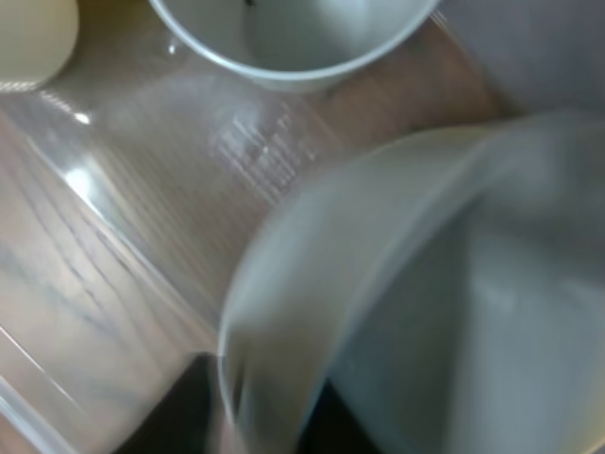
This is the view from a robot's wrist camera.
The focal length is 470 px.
How far into the scene is point [163, 299], counting from the camera?
(A) 632 millimetres (B) 1091 millimetres (C) 212 millimetres (D) 366 millimetres

(C)

Estimate the camera's range to point [433, 276].
(A) 117 millimetres (B) 70 millimetres (C) 42 millimetres (D) 196 millimetres

(D)

If you measured straight from point [22, 197] to point [48, 273] with a ruler, what would you get?
(A) 88 millimetres (B) 57 millimetres (C) 24 millimetres (D) 37 millimetres

(D)

What's the distance to point [272, 132] from the camera position?
(A) 199 millimetres (B) 281 millimetres

(A)

What's the camera depth reading for point [48, 273]?
(A) 210 millimetres (B) 988 millimetres (C) 456 millimetres (D) 97 millimetres

(A)

In this photo, does point [22, 197] lie less than 320 millimetres from the point the shot was taken from?
(A) No (B) Yes

(B)

